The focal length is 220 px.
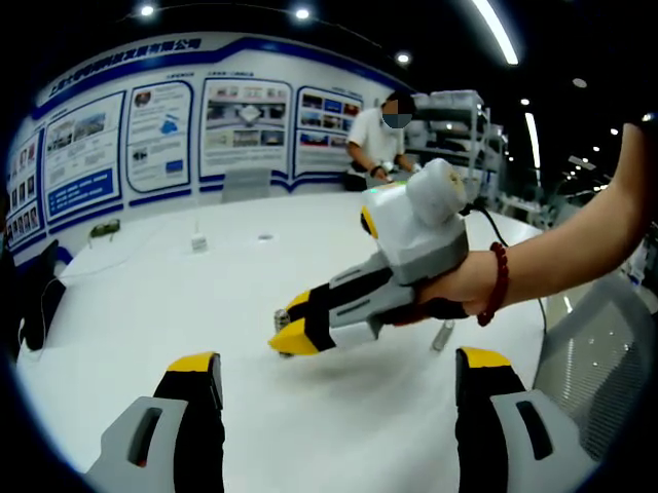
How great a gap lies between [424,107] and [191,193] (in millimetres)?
2770

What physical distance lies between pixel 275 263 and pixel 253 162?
6.500ft

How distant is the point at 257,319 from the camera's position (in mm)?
261

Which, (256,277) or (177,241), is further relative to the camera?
(177,241)

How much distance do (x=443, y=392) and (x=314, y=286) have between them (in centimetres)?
24.6

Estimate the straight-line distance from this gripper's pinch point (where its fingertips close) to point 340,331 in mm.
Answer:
32

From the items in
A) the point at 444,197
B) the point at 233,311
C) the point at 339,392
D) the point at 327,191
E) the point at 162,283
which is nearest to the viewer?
the point at 444,197

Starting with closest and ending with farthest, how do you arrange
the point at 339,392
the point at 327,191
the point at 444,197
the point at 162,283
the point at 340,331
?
the point at 444,197 → the point at 340,331 → the point at 339,392 → the point at 162,283 → the point at 327,191

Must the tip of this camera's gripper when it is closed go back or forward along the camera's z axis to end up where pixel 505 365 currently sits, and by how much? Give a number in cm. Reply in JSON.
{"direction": "back", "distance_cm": 5.0}

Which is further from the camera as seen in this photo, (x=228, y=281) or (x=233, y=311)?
(x=228, y=281)

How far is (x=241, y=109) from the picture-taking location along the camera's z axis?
1.68 meters

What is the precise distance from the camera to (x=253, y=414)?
0.463ft

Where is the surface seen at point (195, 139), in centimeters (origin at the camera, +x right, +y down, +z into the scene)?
(-130.1, -105.9, 154.1)

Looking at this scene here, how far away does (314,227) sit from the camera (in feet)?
2.10

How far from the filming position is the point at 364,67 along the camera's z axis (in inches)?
86.69

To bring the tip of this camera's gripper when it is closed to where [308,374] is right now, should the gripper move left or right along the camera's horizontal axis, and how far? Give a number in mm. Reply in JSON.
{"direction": "left", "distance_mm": 29}

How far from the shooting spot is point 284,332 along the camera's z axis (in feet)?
0.56

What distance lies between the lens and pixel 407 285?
0.14m

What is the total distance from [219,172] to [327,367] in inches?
85.41

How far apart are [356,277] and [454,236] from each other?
0.10 metres

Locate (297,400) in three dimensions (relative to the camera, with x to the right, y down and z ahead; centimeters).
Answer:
(-3.3, 13.4, 16.2)

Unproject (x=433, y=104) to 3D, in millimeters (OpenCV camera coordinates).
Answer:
(1183, -1767, 1970)

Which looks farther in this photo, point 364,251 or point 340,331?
point 364,251

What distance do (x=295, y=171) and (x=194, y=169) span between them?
1.12 metres

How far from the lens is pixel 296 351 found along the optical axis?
0.17 m

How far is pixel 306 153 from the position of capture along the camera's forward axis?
7.582ft

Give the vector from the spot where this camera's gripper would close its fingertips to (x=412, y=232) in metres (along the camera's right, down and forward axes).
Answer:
(0.046, -0.071, 0.016)
